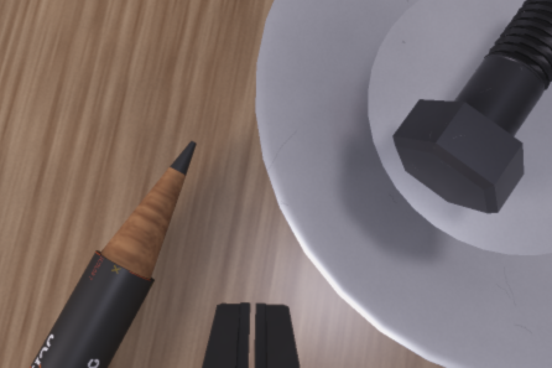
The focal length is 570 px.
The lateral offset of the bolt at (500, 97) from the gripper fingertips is 6.7 cm to the right.
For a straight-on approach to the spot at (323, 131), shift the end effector 2.0 cm to the right and 1.8 cm up.
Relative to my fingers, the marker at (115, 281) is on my left.
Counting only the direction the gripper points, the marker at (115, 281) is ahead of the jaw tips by 3.6 cm.
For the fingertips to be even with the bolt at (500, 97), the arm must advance 5.4 cm.
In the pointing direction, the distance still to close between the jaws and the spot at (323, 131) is 6.5 cm.
